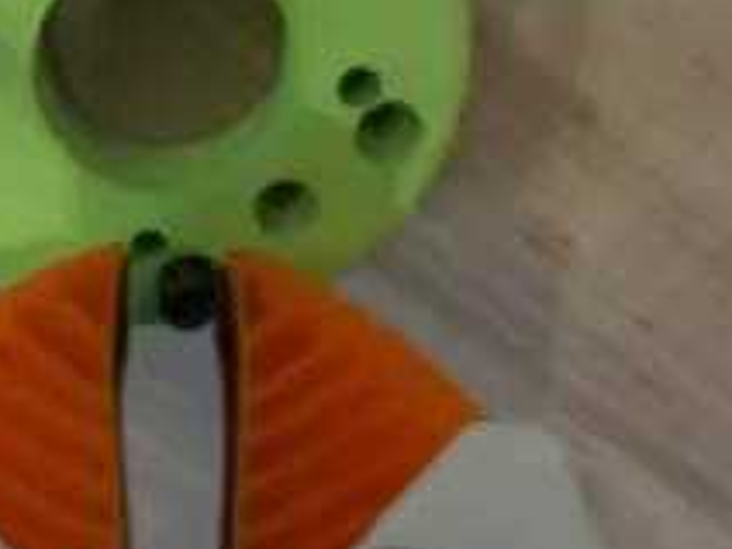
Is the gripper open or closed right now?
The gripper is open, with a gap between its two fingers.
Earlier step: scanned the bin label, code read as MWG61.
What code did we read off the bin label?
MWG61
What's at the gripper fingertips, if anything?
The edge of a green part with holes.
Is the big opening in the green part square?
No, it's round.
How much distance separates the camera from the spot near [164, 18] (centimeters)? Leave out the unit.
20.0
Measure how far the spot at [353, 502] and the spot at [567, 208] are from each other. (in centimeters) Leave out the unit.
10.5
